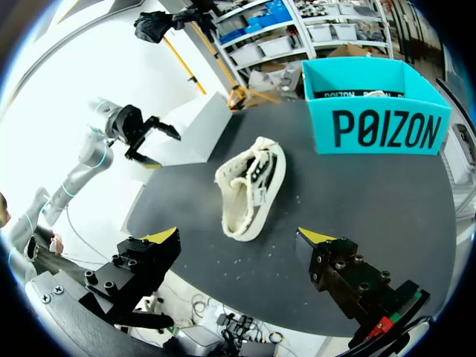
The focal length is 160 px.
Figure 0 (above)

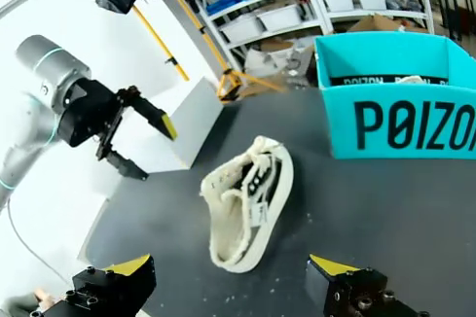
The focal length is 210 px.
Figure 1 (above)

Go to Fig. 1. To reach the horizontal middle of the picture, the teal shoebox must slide left.
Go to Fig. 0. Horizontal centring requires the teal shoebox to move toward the left.
